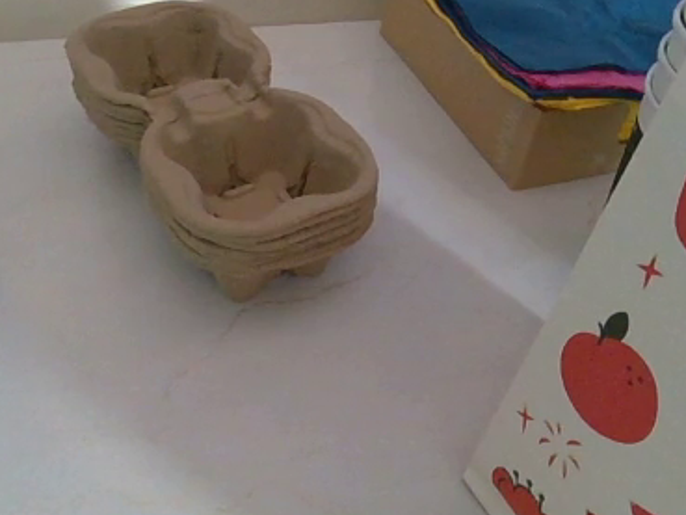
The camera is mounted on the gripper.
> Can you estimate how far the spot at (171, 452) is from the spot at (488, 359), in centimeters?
approx. 16.2 cm
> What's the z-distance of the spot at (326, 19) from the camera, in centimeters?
approx. 63.7 cm
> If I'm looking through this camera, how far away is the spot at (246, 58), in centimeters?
approx. 42.6 cm
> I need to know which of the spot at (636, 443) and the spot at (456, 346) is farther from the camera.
the spot at (456, 346)
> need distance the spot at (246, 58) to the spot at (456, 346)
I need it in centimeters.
approx. 20.2 cm
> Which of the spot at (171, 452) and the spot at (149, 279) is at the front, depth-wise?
the spot at (171, 452)
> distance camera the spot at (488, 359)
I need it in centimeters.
approx. 37.1 cm
